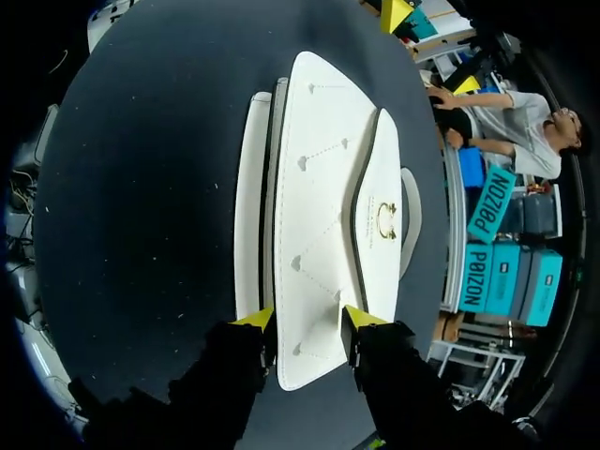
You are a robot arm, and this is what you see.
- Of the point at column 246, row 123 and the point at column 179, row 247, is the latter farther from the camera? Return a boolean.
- False
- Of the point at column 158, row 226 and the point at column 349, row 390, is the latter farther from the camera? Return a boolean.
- True
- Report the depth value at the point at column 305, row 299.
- 9.8 centimeters from the camera.
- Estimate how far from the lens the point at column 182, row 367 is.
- 9.6 centimeters from the camera.
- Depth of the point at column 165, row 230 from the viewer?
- 9.7 centimeters or so.
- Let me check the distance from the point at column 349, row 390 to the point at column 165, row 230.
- roughly 28.7 centimeters
